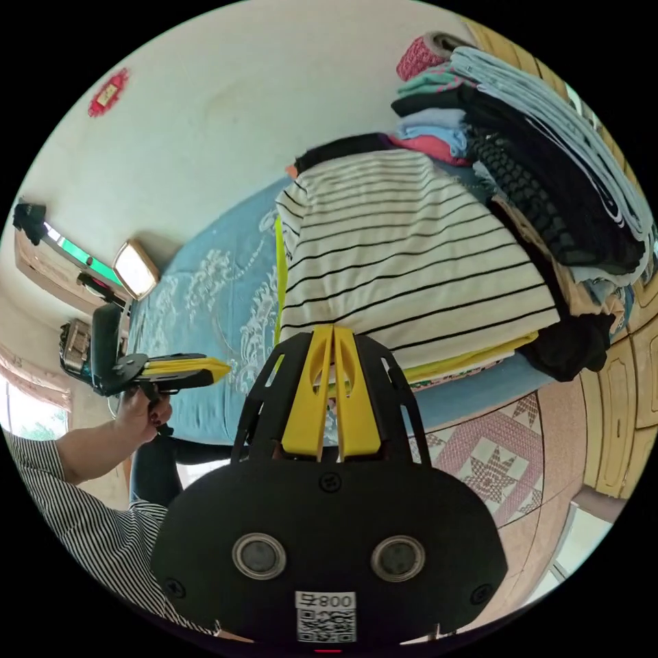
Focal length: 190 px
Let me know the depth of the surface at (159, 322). 85.0 cm
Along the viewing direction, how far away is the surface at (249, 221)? 78.2 cm
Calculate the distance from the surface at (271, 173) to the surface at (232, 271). 65.8 cm
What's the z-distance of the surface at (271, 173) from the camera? 81.6 cm
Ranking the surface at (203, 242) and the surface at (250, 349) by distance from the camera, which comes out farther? the surface at (203, 242)
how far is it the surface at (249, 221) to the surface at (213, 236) 29.0 cm
